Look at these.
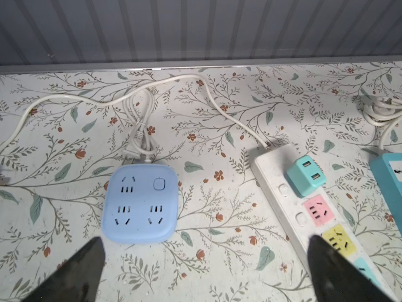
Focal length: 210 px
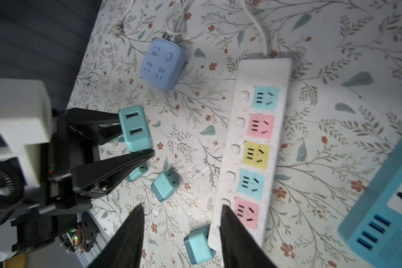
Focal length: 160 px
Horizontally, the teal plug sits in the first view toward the right.
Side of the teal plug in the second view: left.
